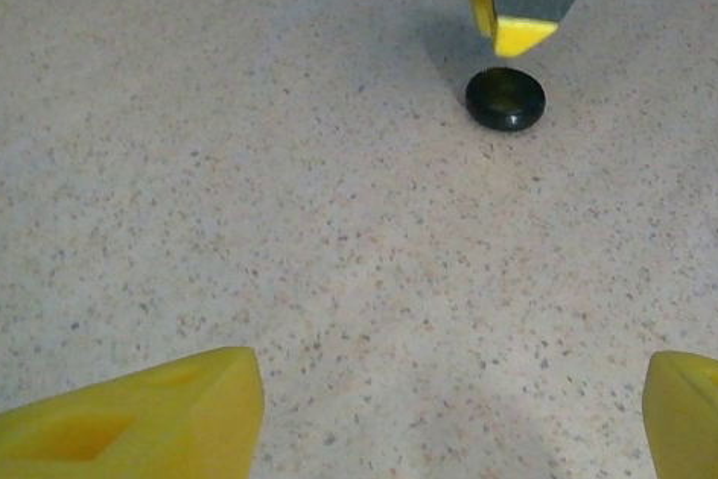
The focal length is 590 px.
(1) Any idea how wide the disc is (cm)?
Solution: 4.9 centimetres
